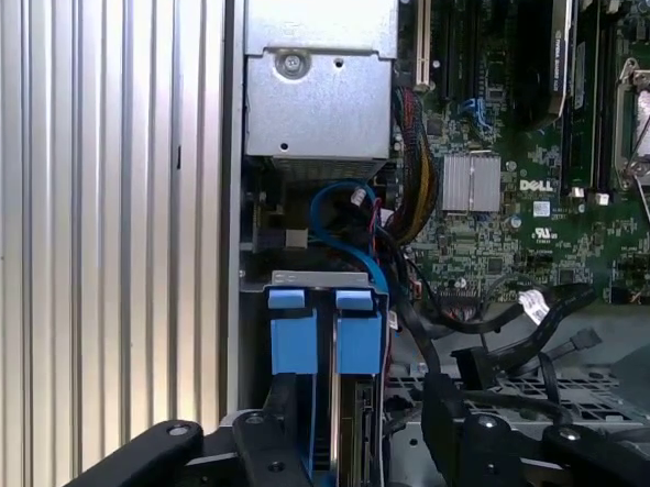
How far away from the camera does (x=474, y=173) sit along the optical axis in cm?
32.7

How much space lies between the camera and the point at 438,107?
33.3cm

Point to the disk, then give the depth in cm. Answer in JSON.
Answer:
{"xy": [357, 441], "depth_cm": 20.6}

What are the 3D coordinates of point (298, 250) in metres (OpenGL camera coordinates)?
(-0.015, -0.004, -0.251)

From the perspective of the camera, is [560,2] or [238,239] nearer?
[238,239]

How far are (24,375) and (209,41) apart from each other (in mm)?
312

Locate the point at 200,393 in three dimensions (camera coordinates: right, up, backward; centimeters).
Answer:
(-10.3, -12.4, -35.7)

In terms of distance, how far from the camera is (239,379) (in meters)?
0.194

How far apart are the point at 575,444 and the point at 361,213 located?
0.587 ft

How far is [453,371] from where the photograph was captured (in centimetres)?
34.4

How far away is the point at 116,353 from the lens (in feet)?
1.158

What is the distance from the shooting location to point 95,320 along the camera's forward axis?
1.152 feet

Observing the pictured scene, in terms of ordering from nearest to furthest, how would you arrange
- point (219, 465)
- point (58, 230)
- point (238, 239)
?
point (219, 465) → point (238, 239) → point (58, 230)

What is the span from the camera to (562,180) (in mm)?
335

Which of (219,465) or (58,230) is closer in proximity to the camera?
(219,465)

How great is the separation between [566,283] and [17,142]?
17.75 inches

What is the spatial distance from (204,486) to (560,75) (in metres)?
0.289

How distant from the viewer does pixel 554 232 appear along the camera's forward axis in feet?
1.109
